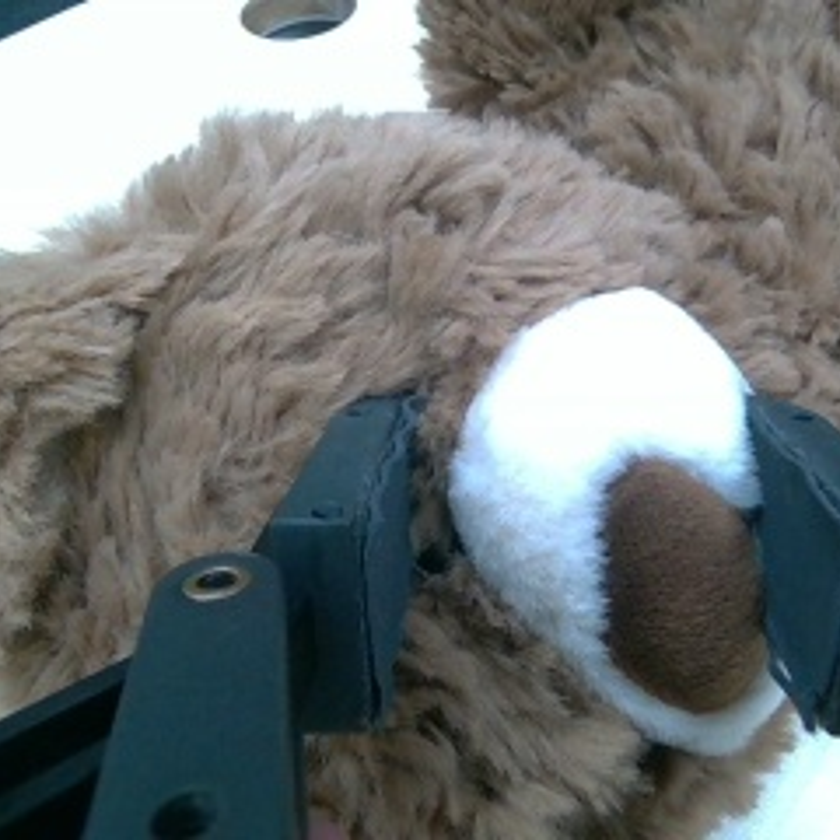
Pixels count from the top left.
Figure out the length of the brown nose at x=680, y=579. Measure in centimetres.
2.7 centimetres
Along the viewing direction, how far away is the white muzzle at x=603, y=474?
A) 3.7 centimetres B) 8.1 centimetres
B
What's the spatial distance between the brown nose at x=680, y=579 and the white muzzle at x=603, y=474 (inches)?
0.6 inches
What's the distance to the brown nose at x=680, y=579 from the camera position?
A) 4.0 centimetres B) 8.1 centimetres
B
